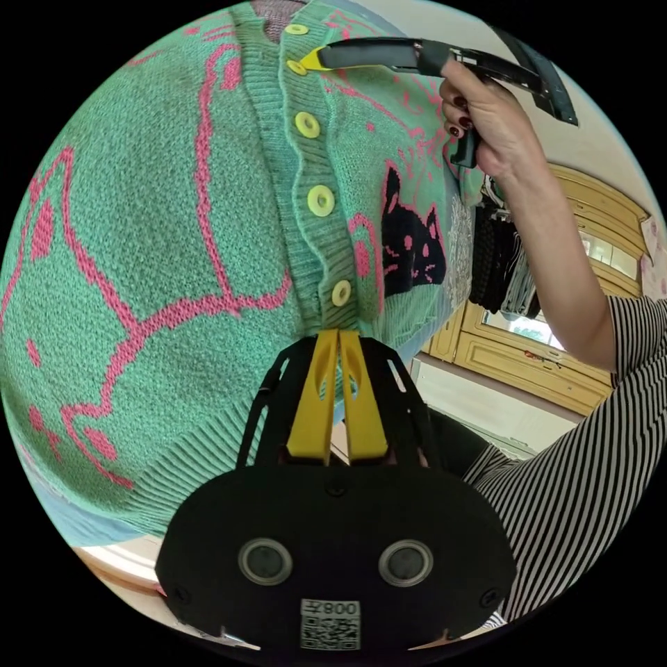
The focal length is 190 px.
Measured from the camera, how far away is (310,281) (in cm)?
13.2

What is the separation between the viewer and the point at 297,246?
116mm

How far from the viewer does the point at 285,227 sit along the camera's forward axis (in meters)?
0.106
